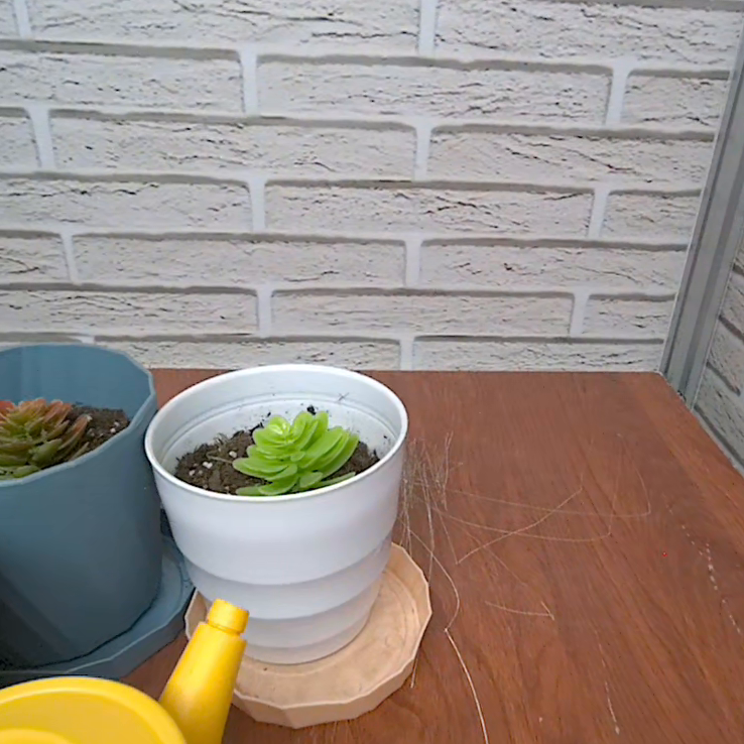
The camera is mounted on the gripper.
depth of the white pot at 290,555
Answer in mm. About 307 mm.
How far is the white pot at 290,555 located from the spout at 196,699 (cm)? About 8.6 cm.
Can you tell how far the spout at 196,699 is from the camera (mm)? About 230 mm.
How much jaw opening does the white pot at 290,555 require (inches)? About 4.3 in.
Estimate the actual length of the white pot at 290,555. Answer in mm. About 159 mm.
